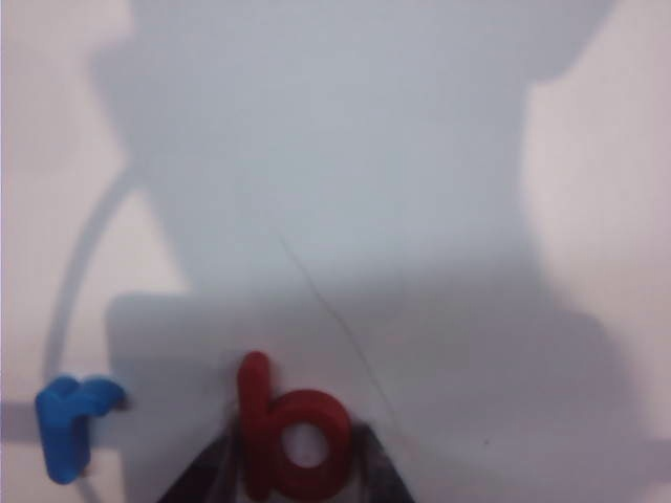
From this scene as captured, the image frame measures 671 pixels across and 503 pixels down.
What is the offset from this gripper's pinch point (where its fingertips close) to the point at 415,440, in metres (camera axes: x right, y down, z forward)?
(0.024, 0.002, 0.003)

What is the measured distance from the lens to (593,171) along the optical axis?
8.2 centimetres

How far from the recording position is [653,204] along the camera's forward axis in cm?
8.3

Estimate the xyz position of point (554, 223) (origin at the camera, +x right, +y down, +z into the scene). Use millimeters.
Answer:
(38, -5, 85)

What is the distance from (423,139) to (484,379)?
48mm

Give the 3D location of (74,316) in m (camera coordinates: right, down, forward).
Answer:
(-0.054, 0.014, 0.097)

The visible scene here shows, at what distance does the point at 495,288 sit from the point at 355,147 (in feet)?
0.12

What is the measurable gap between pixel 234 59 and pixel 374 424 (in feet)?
0.25

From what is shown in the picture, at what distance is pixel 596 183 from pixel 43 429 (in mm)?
116

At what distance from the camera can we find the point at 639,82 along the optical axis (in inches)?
3.08

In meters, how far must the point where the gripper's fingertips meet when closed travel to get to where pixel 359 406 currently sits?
0.01

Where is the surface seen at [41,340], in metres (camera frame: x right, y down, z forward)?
(-0.062, 0.019, 0.099)

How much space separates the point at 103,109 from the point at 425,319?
71 mm

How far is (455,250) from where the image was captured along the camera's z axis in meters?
0.09

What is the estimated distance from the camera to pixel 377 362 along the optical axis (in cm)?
9.5

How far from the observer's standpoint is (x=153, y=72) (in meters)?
0.08

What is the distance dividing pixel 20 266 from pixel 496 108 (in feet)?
0.31

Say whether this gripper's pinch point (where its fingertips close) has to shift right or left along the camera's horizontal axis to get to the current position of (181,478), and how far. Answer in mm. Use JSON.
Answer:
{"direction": "left", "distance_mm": 17}

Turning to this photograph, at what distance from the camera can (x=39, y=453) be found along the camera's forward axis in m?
0.11

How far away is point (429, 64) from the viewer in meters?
0.08

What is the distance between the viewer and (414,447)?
0.10 m
